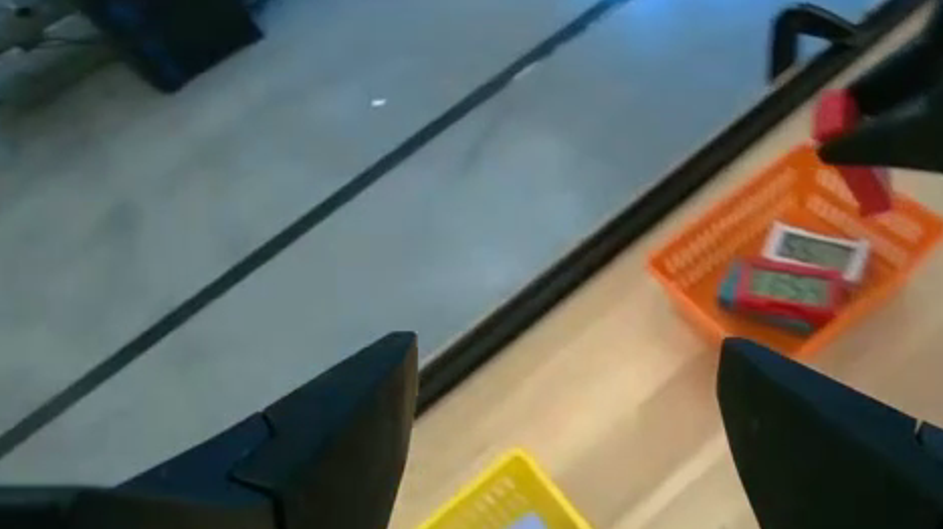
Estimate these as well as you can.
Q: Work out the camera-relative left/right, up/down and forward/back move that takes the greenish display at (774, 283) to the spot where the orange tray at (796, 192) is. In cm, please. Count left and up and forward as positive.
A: -3.7, 6.4, 5.0
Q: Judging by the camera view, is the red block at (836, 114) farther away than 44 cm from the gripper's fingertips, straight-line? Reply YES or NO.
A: NO.
